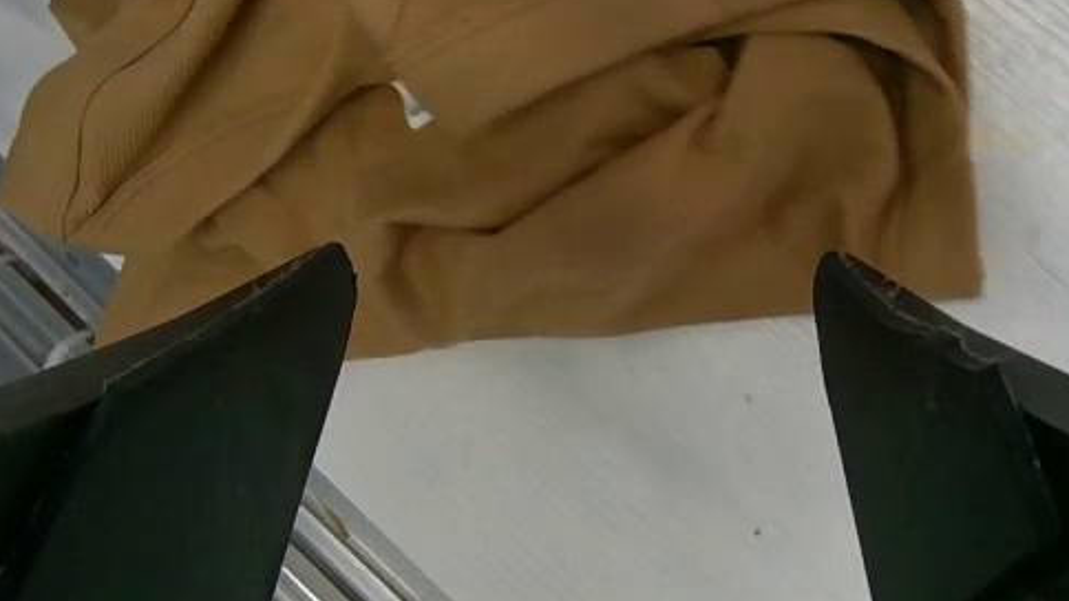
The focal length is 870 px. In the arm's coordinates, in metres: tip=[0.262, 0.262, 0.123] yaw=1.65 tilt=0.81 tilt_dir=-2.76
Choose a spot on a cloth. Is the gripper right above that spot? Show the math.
Cloth: pixel (595, 58)
Going straight down, the gripper lands at: (675, 210)
Error right in the image ≈ -0.014 m
Error up in the image ≈ 0.037 m
Image right, in the arm's axes = (cos(yaw), sin(yaw)) = (cos(1.65), sin(1.65)) = (-0.079, 0.997)
Image up, in the arm's axes = (-sin(yaw), cos(yaw)) = (-0.997, -0.079)
Move = error right × image right + error up × image up = -0.014 × (-0.079, 0.997) + 0.037 × (-0.997, -0.079) = (-0.036, -0.017) m
Target = tip + move = (0.262, 0.262) + (-0.036, -0.017) = (0.226, 0.245) m
Distance to move = √((-0.036)² + (-0.017)²) = 0.040 m
Lined up (within 0.02 m)? 0.040 ≥ 0.02, so no
